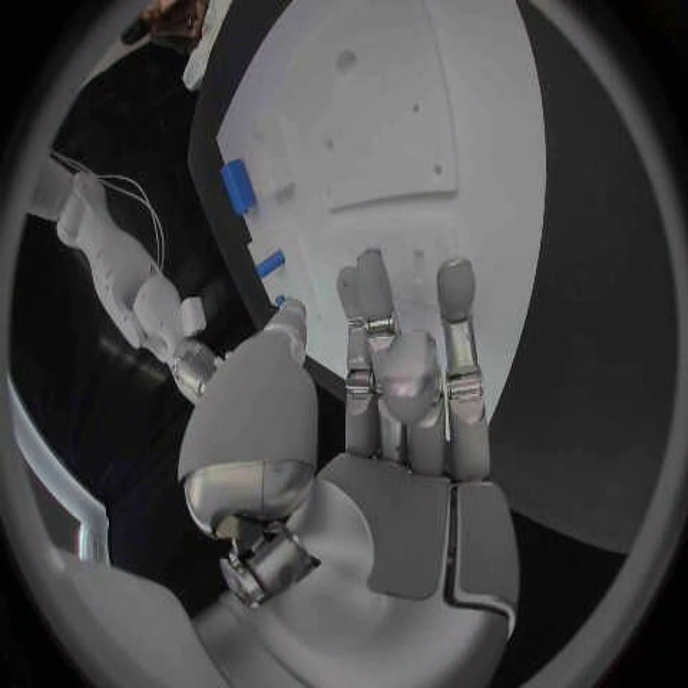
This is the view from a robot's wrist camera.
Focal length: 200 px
Which of the two, the surface at (242, 234) or the surface at (492, 426), is further from the camera? Reply in plain English.
Answer:
Probably the surface at (242, 234).
what depth is the surface at (244, 234) at
(in centimeters) Reply in plain English.
Answer:
I'd say 30 cm.
Please give distance of the surface at (383, 194) from the surface at (275, 177). (in centimeters) Reply in plain English.
Answer:
Close to 11 cm.
Please compare the surface at (310, 135) and the surface at (505, 208) and say which is nearer to the camera. Reply in plain English.
Answer:
The surface at (505, 208) is nearer.
Does the camera see the surface at (383, 194) from a shorter distance than the surface at (275, 177)? Reply YES or NO.
Answer:
YES
I'd like to know the distance between the surface at (242, 234) and the surface at (310, 135). (in centimeters) Reply in plain English.
Answer:
It's about 25 cm.
Please determine how far apart the surface at (492, 426) and the surface at (244, 234) are. (in centimeters) Reply in plain English.
Answer:
About 43 cm.
